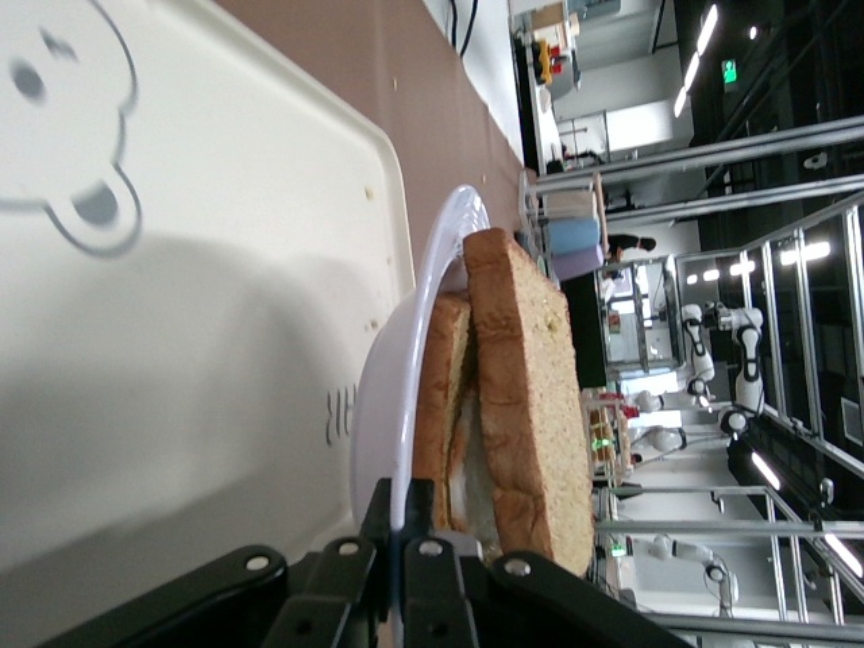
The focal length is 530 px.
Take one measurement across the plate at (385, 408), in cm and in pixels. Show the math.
Physical size ≈ 12.2 cm
Edge pixels: (363, 518), (457, 187)
Size in pixels = sqrt((457 - 363)^2 + (518 - 187)^2) = 344 px
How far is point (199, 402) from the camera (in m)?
0.209
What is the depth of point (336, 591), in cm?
9.8
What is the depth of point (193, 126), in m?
0.224
